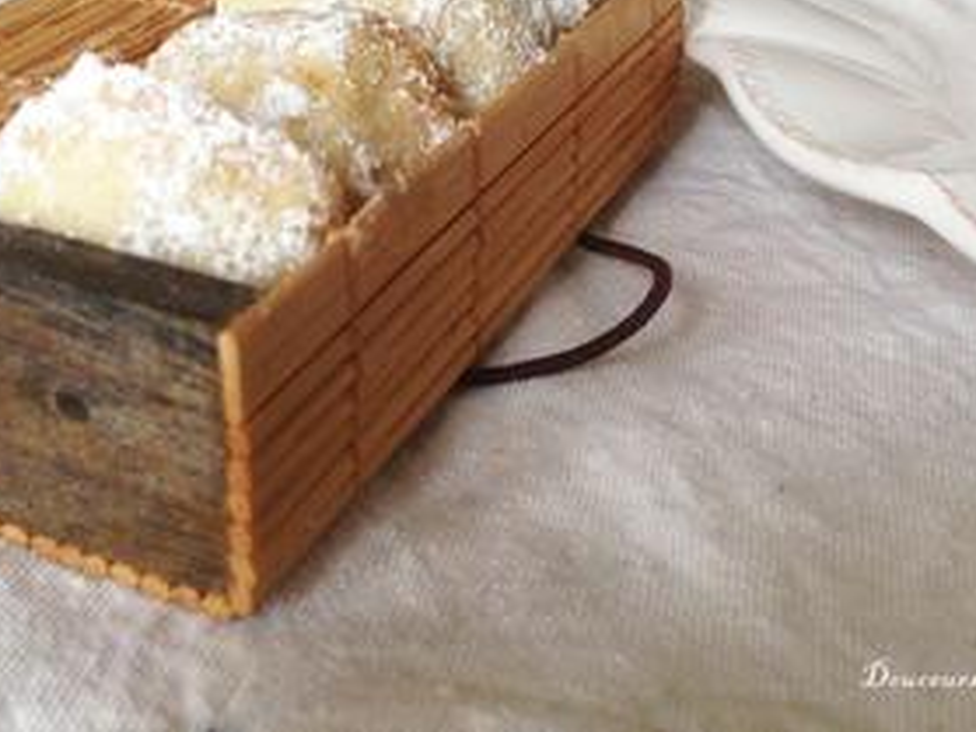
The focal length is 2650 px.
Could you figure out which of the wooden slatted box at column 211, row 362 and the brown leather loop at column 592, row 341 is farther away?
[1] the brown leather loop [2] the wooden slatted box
[1]
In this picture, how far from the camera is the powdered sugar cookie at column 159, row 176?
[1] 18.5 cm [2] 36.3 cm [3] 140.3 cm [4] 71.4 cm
[2]
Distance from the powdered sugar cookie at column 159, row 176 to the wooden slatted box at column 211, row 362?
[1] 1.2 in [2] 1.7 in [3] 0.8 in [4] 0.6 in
[1]
